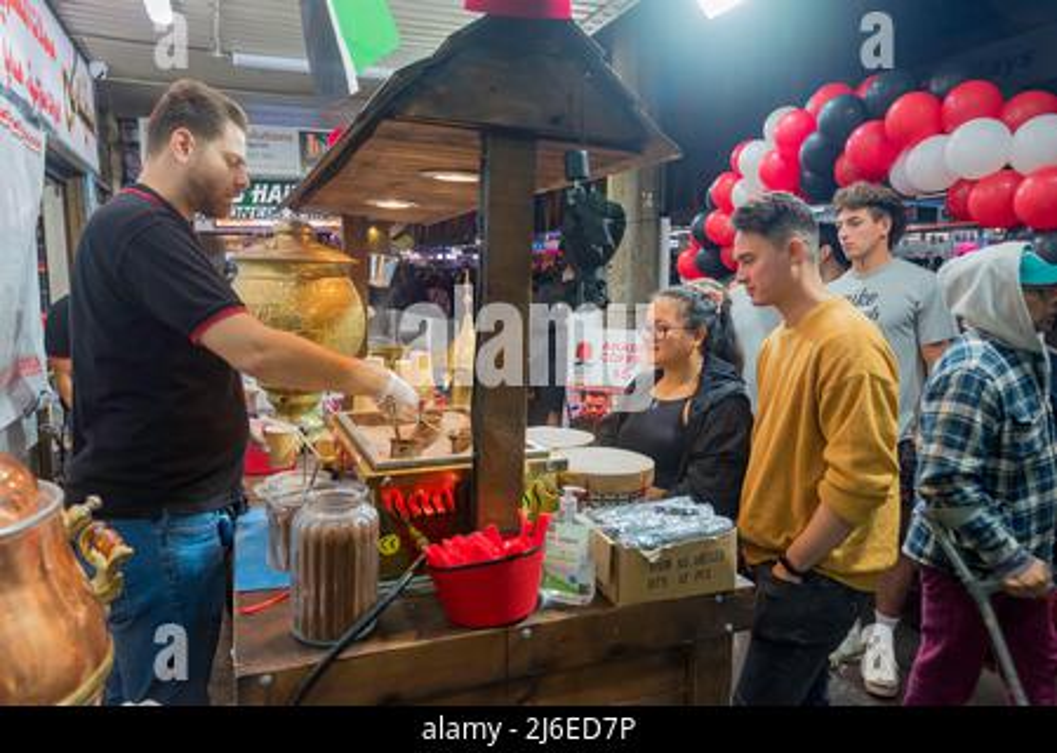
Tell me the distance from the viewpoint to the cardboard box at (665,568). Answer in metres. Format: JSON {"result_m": 1.85}
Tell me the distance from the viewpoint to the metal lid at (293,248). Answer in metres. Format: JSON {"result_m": 2.26}
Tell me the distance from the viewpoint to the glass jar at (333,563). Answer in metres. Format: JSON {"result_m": 1.67}
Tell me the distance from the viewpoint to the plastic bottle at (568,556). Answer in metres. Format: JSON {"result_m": 1.85}
